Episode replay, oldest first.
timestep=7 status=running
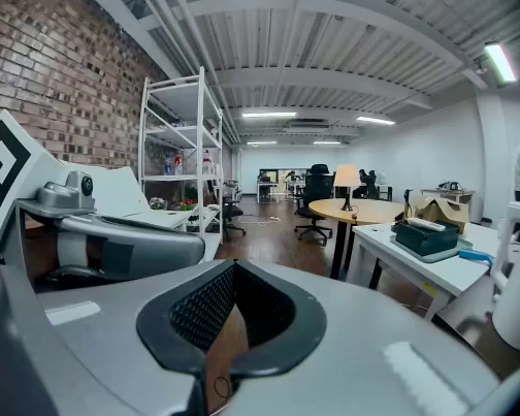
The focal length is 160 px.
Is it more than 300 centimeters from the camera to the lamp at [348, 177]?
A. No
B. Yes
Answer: A. No
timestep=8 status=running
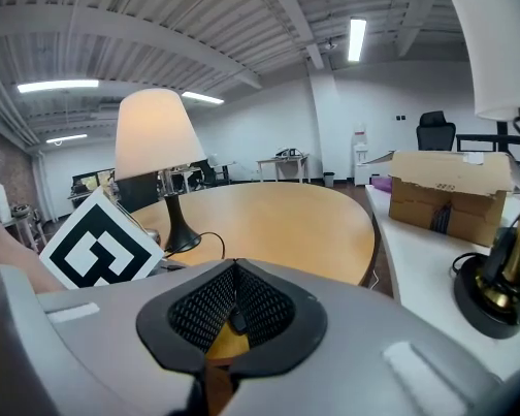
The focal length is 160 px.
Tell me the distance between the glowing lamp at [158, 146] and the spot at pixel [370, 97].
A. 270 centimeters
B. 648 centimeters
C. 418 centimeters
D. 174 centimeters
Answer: C. 418 centimeters
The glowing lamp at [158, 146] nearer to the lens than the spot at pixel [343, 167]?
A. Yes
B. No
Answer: A. Yes
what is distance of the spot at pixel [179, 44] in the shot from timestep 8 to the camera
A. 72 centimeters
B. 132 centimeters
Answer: B. 132 centimeters
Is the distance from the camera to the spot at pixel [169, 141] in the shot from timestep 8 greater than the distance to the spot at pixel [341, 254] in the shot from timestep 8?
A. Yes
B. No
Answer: B. No
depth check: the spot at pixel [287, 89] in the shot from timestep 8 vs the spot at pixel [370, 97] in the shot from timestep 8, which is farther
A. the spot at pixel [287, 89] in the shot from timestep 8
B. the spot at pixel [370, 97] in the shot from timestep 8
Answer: A. the spot at pixel [287, 89] in the shot from timestep 8
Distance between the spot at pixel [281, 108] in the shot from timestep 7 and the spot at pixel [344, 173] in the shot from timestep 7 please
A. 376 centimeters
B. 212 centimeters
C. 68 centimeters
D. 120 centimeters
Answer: A. 376 centimeters
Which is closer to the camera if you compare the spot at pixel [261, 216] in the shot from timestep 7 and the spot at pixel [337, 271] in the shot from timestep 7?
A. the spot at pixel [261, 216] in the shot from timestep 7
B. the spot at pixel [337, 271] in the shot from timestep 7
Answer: B. the spot at pixel [337, 271] in the shot from timestep 7
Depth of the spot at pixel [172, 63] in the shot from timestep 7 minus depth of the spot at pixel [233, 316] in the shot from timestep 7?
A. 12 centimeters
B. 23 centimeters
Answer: B. 23 centimeters
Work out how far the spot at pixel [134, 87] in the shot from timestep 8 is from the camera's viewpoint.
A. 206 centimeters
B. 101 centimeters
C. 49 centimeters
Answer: A. 206 centimeters
